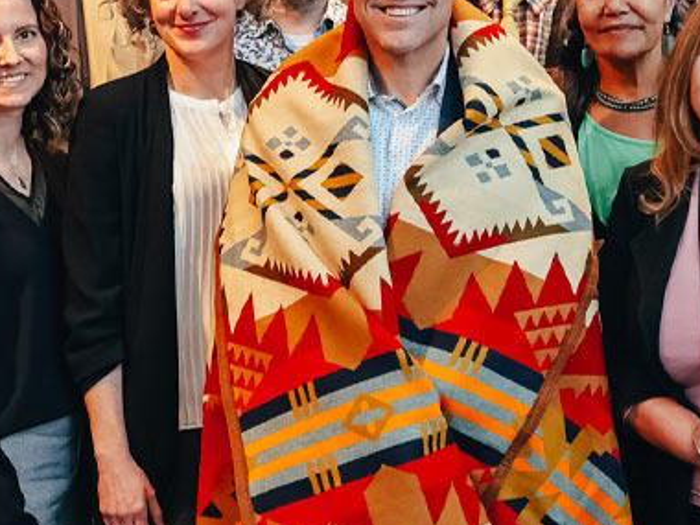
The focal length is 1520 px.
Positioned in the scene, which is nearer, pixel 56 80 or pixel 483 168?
pixel 483 168

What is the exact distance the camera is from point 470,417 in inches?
85.0

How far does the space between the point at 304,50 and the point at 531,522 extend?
0.79m

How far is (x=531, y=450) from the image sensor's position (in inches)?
85.8

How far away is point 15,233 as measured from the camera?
2.47 metres

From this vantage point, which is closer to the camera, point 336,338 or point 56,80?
point 336,338

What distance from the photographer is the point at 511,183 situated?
7.21ft

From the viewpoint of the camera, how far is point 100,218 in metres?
2.41

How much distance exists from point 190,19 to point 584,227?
71 cm

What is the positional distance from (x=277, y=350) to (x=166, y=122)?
470mm

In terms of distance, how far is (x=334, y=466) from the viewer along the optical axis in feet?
6.99

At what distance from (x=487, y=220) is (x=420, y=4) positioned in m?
0.33

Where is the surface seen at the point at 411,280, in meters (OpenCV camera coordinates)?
(0.09, 0.03, 2.18)

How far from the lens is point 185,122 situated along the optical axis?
245cm

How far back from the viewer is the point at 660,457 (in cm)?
237

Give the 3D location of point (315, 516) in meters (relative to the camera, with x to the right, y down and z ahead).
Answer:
(-0.05, 0.35, 2.13)

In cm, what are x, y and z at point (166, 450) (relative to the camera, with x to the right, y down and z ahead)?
(-29, 30, 240)

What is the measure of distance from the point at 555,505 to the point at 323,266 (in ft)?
1.57

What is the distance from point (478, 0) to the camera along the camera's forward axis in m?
3.36

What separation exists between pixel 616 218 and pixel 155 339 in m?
0.75
